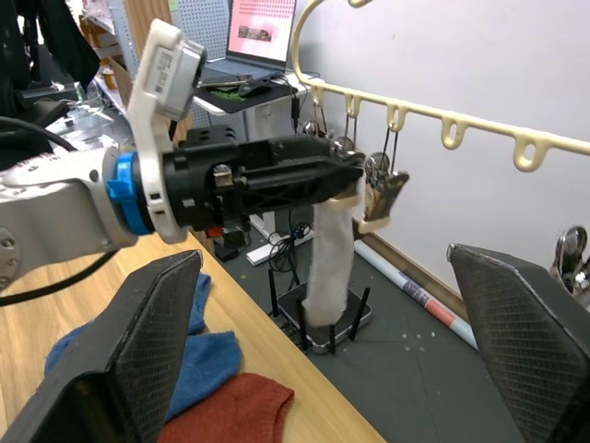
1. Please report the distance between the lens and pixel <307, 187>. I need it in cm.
about 20.3 cm
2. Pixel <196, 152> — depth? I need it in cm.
about 19.7 cm
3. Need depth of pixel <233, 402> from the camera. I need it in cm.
about 31.5 cm
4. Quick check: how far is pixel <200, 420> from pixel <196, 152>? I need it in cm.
about 23.5 cm
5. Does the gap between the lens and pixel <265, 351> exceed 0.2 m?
yes
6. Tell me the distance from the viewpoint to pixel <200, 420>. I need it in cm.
about 30.4 cm
